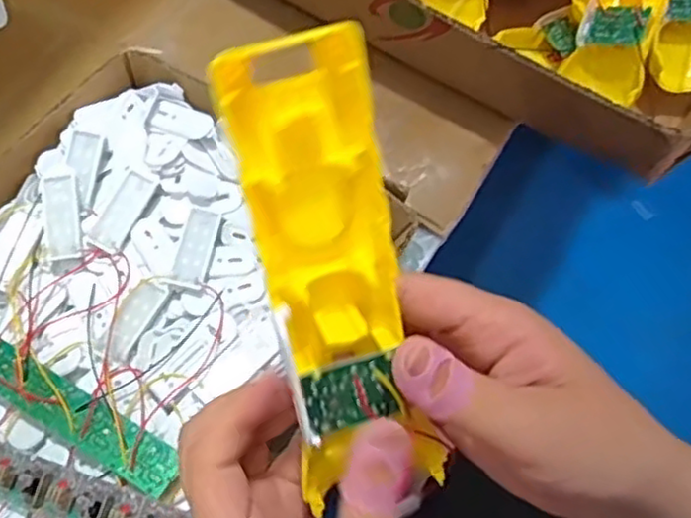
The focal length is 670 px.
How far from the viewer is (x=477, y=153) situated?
19.34 inches

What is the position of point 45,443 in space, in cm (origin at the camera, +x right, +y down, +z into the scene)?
(-16.1, 9.9, 34.1)

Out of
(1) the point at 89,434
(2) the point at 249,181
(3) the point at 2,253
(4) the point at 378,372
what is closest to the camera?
(2) the point at 249,181

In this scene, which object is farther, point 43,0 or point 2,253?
point 43,0

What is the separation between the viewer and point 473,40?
1.467 ft

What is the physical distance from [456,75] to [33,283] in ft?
1.04

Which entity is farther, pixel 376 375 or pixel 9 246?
pixel 9 246

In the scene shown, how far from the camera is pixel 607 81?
478 mm

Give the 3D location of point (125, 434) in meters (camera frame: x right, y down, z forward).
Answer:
(-0.113, 0.090, 0.328)

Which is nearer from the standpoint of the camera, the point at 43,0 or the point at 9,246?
the point at 9,246

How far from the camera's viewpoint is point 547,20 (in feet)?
1.64

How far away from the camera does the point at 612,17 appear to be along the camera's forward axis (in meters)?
0.47

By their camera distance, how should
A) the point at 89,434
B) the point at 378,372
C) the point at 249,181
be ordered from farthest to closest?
the point at 89,434 > the point at 378,372 > the point at 249,181

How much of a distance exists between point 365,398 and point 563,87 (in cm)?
28.9

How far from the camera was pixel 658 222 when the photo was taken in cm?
148.5

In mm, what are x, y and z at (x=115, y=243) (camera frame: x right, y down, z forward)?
(-135, -9, 381)

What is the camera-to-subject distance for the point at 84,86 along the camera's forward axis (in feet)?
1.33

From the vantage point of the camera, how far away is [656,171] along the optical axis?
45.6 cm

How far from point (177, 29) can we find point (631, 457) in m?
0.43

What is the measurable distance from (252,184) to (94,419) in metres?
0.20

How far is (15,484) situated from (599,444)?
0.872ft

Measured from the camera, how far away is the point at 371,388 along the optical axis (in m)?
0.22

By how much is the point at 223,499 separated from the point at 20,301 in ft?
0.73
